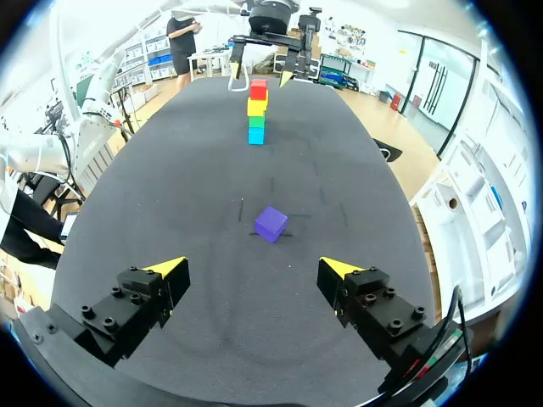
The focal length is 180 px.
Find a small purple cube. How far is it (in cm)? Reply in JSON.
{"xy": [270, 224], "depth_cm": 21.2}
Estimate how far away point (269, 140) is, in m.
0.37
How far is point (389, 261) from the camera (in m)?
0.21
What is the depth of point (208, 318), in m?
0.17
